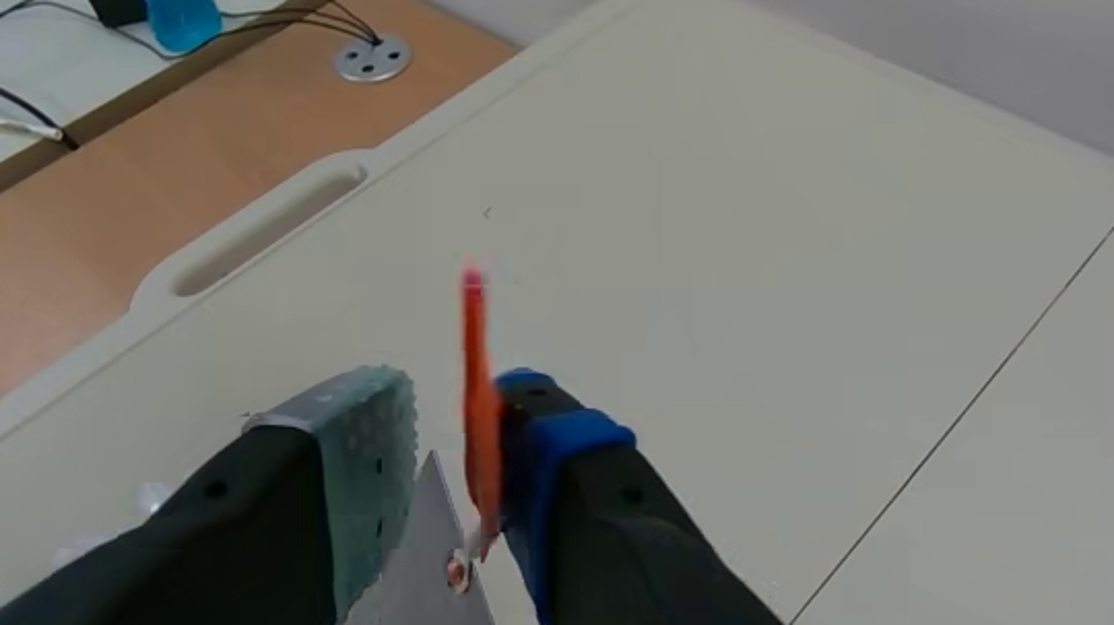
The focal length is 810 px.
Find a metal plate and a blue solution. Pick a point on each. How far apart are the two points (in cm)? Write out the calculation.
Metal plate: at (359, 62), depth ≈ 78.8 cm
Blue solution: at (180, 11), depth ≈ 79.4 cm
Offset in the image plane ≈ 18.9 cm
Depth offset = 79.4 - 78.8 = 0.6 cm
Total distance = √(offset in the image plane² + depth offset²) = √(18.9² + 0.6²) = 18.9 cm
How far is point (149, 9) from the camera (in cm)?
79.7
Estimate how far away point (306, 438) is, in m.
0.099
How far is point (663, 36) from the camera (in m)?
0.414
